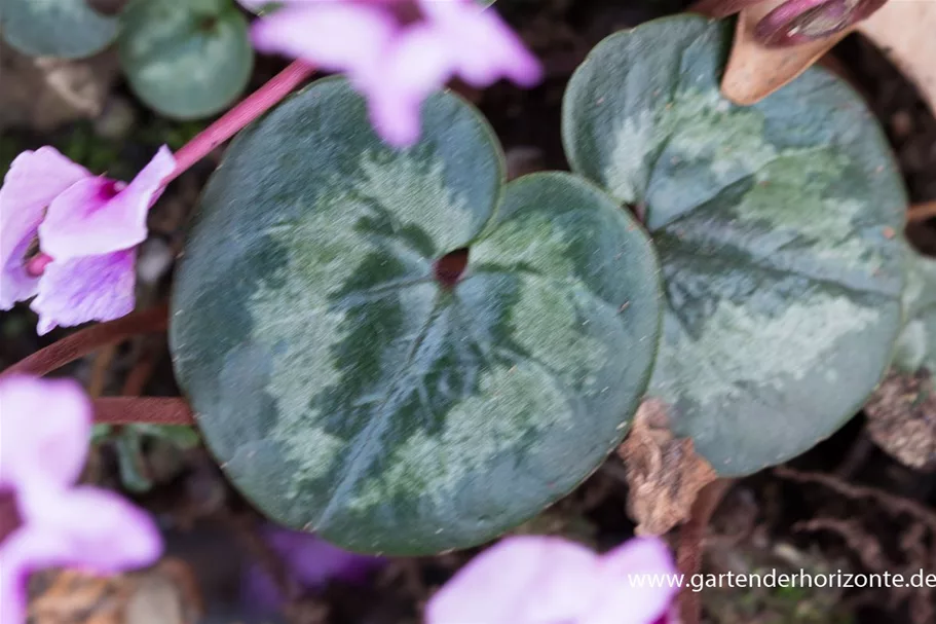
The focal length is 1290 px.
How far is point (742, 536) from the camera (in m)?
0.164
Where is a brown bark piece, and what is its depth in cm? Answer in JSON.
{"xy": [661, 471], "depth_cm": 13.2}
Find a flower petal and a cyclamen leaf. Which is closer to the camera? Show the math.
Flower petal: at (85, 531), depth ≈ 10.1 cm
Cyclamen leaf: at (397, 341), depth ≈ 12.7 cm
Compare the depths: 10.1 < 12.7
Answer: flower petal
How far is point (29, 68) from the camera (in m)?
0.177
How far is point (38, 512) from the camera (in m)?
0.101
